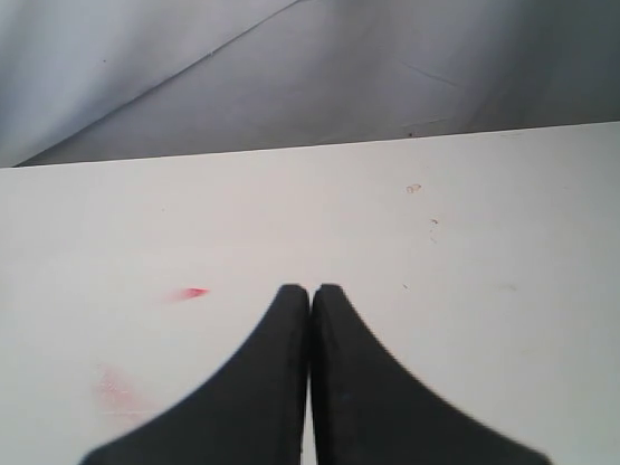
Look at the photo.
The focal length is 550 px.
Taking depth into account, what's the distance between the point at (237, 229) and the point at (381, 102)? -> Roughly 0.548 m.
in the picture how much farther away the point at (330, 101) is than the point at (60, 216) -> 0.388 m.
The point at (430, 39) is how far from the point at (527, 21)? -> I get 0.159 m.
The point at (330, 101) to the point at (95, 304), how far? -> 0.656 m
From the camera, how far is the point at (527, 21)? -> I'd estimate 0.917 m.
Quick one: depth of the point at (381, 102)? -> The point at (381, 102) sits about 1.014 m away.
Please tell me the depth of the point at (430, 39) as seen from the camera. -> It's 0.948 m away.
